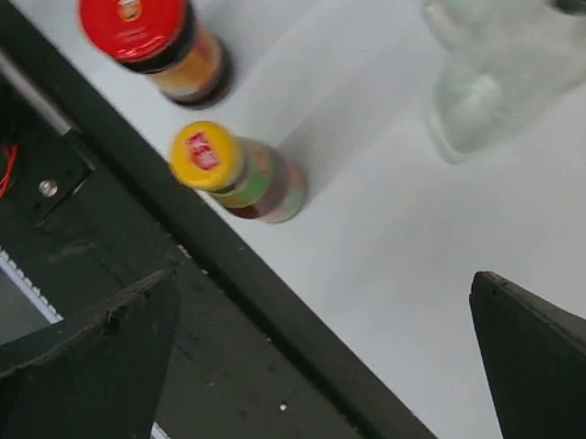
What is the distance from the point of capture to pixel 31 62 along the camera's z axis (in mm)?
475

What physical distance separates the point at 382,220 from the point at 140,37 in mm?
223

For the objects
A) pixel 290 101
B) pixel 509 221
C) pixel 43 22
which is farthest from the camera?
pixel 43 22

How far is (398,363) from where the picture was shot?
405mm

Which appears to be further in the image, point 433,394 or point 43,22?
point 43,22

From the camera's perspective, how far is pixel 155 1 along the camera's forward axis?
1.000ft

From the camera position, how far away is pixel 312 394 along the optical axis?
41.3 cm

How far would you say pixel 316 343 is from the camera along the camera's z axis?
0.418 metres

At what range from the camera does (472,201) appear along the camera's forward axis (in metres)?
0.402

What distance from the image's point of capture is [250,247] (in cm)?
43.1

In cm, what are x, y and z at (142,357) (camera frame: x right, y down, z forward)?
(-3.6, 3.3, 12.3)

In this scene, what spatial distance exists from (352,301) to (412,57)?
207 mm

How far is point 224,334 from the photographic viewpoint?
426 mm

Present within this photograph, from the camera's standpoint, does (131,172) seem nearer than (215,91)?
No

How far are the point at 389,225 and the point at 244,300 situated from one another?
0.135 metres

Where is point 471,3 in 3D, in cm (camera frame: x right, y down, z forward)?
(14.7, -17.9, 40.9)

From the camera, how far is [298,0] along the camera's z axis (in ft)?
1.416

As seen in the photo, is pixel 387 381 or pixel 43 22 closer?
pixel 387 381

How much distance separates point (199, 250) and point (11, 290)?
0.561 ft

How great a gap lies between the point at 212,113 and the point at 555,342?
1.257 feet

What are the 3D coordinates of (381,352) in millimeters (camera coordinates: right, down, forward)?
(72, 108, 408)

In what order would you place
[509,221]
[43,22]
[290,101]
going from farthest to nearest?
[43,22] → [290,101] → [509,221]

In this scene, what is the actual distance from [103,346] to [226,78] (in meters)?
0.346
